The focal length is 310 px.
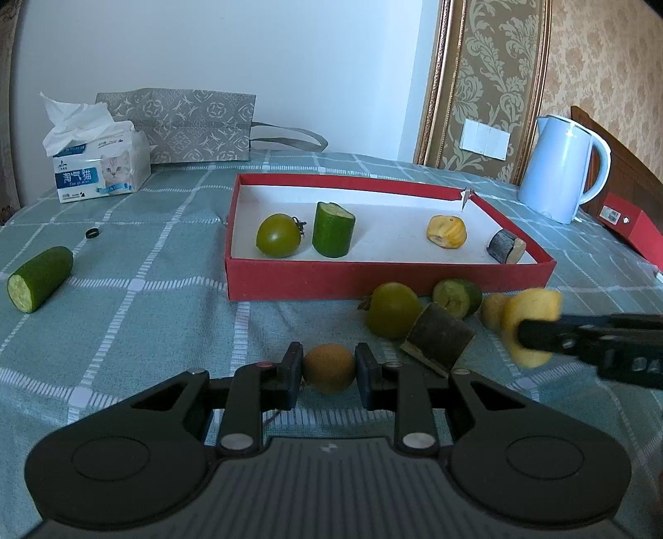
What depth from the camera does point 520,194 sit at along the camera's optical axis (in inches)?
23.84

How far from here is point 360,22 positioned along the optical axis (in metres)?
0.60

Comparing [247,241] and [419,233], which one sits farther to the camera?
[419,233]

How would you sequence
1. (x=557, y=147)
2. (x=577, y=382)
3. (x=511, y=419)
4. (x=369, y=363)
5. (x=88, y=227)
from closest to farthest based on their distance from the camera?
(x=511, y=419), (x=369, y=363), (x=577, y=382), (x=88, y=227), (x=557, y=147)

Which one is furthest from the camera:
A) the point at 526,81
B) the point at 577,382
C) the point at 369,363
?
the point at 526,81

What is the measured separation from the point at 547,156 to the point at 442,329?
619mm

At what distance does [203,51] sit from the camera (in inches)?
22.67

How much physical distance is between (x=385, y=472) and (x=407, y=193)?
0.38 meters

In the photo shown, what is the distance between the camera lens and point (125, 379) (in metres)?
0.14

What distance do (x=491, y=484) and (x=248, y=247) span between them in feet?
0.80

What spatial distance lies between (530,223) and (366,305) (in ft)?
1.47

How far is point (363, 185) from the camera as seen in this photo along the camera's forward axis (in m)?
0.37

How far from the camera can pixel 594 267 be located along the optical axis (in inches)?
14.59

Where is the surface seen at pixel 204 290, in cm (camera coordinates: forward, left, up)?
(20.8, 8.9, -0.9)

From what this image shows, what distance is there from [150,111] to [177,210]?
0.792 ft

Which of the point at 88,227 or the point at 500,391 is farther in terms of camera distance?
the point at 88,227

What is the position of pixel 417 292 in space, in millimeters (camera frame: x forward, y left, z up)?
(229, -67, -12)

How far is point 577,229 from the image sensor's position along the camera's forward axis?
1.765 feet

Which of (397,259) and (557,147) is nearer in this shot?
(397,259)

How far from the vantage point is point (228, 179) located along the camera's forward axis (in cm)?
41.1

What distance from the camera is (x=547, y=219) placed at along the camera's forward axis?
53.2 centimetres

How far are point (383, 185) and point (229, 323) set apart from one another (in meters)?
0.27

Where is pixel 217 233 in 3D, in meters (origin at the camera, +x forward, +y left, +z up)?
(0.277, 0.105, 0.041)
